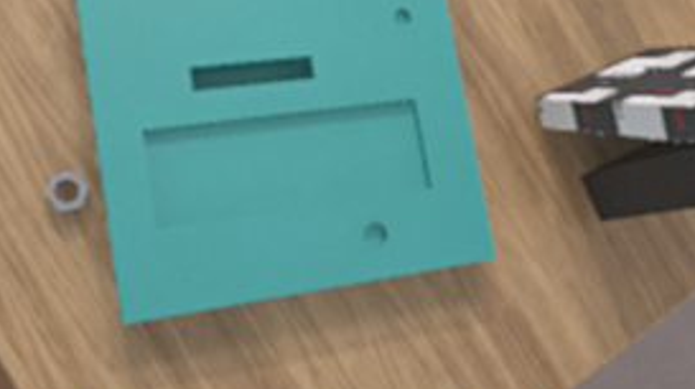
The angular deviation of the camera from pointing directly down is 20°.
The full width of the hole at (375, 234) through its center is 1.3 cm.
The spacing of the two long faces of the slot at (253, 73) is 1.3 cm.
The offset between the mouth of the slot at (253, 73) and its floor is 1.8 cm.
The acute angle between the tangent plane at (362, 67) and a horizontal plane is 0°.
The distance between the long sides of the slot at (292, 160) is 5.1 cm.
